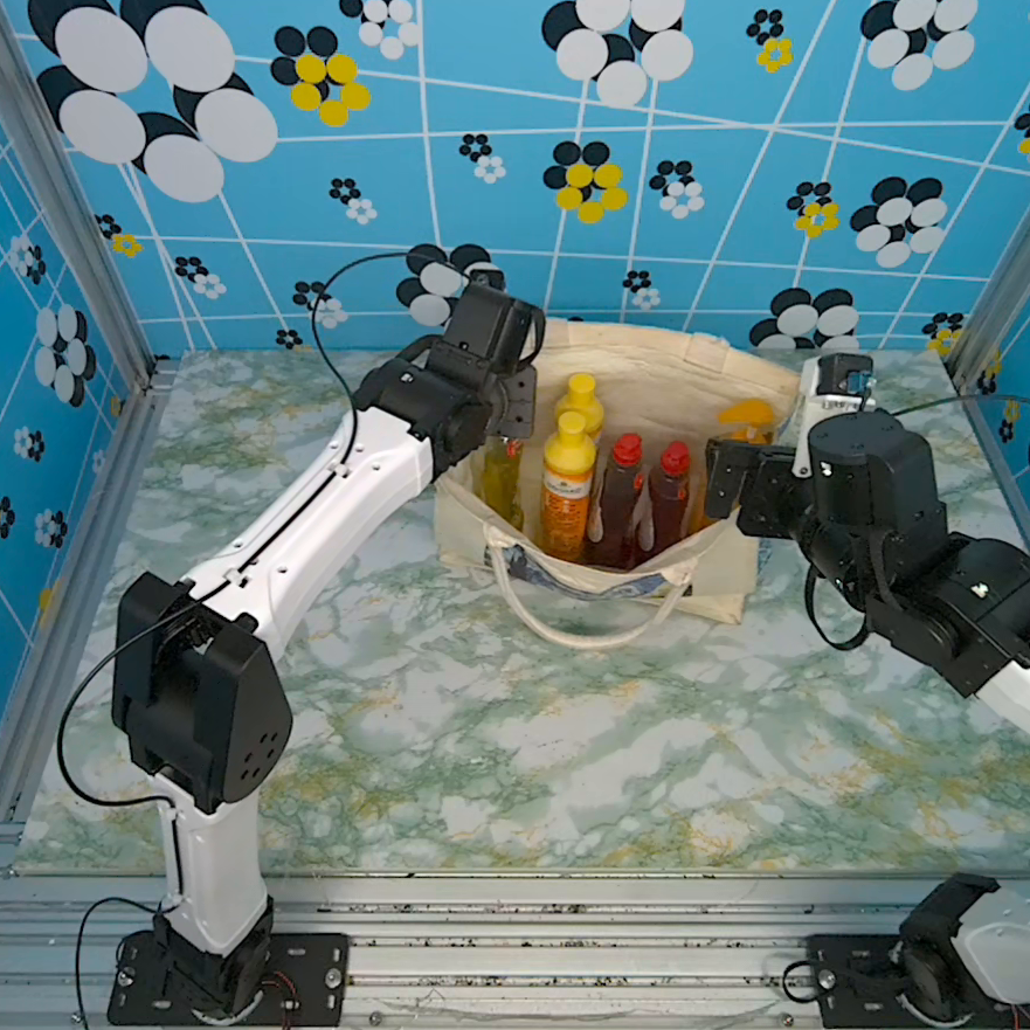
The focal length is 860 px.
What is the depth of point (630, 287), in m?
1.179
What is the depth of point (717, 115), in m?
0.983
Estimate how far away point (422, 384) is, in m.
0.611
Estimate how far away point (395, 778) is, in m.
0.869
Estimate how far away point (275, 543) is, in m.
0.517
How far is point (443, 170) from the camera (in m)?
1.043
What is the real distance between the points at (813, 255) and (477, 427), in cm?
69.9
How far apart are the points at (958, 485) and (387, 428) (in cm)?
84.1
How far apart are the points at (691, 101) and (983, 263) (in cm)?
47.3
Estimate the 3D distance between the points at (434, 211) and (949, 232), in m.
0.655
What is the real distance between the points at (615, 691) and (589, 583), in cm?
19.2
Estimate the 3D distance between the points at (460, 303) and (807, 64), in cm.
56.0
